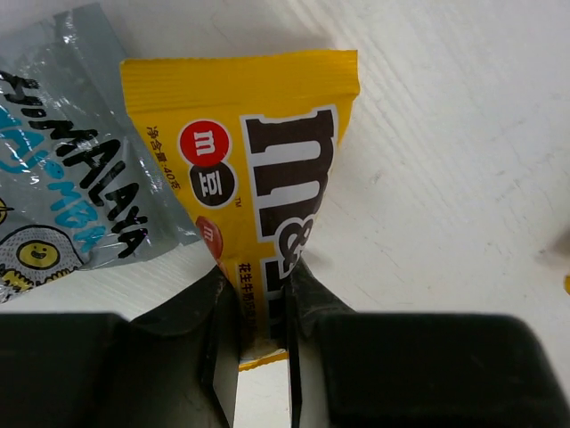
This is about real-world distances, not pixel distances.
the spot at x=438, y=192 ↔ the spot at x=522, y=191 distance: 4.1 centimetres
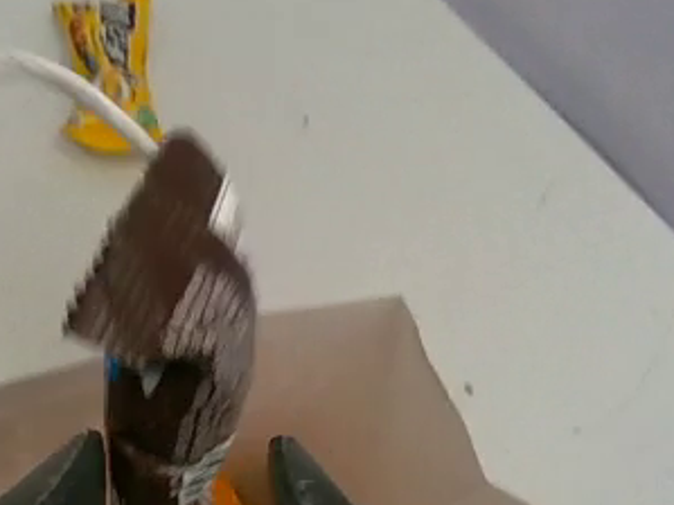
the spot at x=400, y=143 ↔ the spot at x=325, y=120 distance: 5.4 centimetres
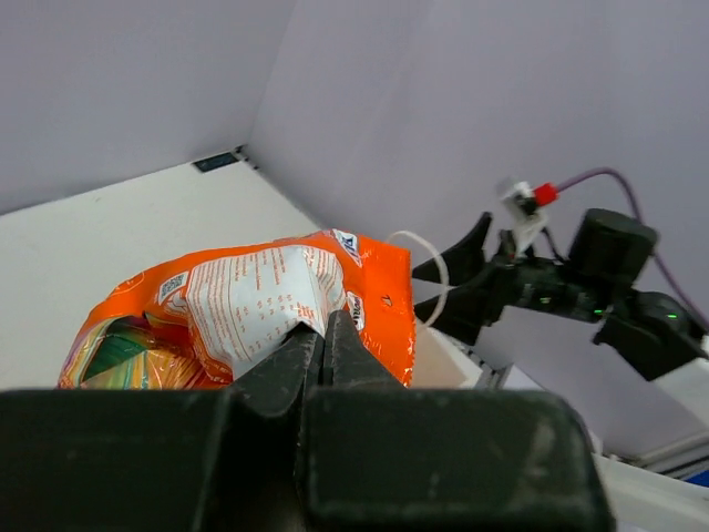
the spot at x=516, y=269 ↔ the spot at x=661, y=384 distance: 17.8 centimetres
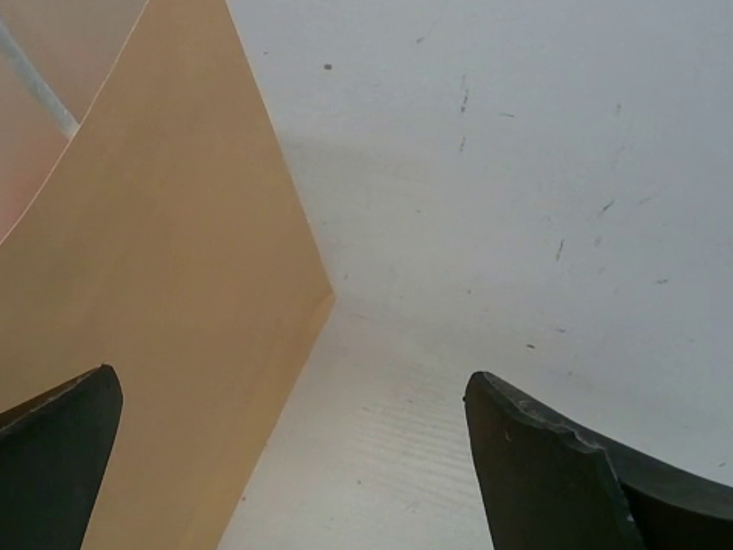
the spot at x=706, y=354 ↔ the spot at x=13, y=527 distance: 38.3 centimetres
